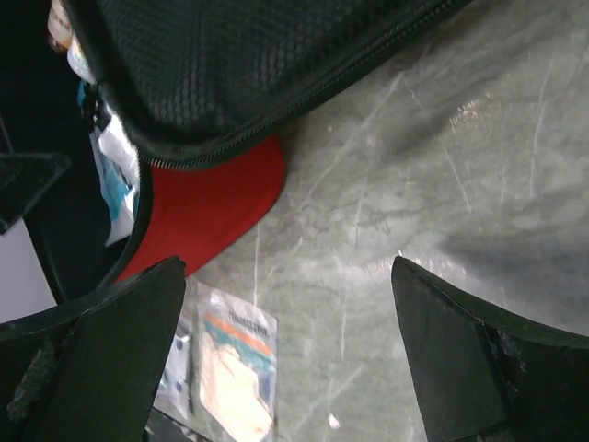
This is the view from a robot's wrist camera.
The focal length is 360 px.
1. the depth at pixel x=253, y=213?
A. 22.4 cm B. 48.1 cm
A
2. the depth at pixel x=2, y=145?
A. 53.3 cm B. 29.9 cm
B
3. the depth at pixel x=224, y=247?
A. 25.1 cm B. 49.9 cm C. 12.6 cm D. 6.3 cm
A
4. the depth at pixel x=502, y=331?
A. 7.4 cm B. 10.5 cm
A
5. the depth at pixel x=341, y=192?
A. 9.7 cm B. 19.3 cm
B
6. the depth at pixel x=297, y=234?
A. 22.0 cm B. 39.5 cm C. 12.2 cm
A
